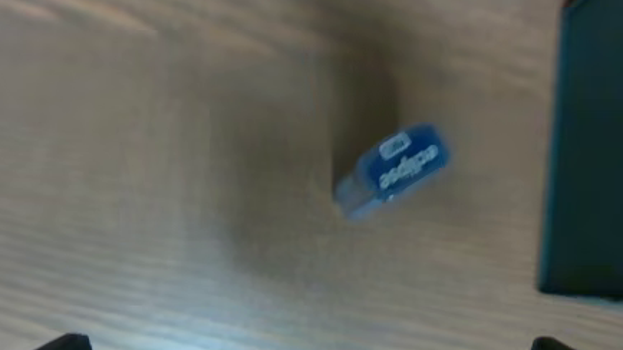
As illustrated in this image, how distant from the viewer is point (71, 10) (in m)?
0.276

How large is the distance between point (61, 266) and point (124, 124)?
0.280 ft

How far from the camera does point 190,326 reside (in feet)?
0.807

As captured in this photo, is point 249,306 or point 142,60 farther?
point 142,60

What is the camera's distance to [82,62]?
0.270 m

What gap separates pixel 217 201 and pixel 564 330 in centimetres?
21.1

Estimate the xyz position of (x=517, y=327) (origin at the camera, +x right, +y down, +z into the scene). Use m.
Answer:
(0.117, 0.087, 0.261)

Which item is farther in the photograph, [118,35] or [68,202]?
[118,35]

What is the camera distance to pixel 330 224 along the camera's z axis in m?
0.264

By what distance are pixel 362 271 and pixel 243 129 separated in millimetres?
106

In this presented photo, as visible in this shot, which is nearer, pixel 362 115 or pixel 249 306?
pixel 249 306

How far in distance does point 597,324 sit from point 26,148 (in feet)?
1.117

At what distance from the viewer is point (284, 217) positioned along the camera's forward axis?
26.2 centimetres

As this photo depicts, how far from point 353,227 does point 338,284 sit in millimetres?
33

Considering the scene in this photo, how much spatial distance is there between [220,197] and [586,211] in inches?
7.67

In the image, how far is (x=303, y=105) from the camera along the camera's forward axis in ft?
0.908

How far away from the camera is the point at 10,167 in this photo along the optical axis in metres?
0.255

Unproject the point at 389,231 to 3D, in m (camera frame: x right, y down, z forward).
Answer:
(0.045, 0.033, 0.266)

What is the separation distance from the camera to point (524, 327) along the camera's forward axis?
0.262 meters

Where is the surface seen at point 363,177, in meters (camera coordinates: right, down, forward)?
(0.021, 0.001, 0.191)

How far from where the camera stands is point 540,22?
0.302 meters
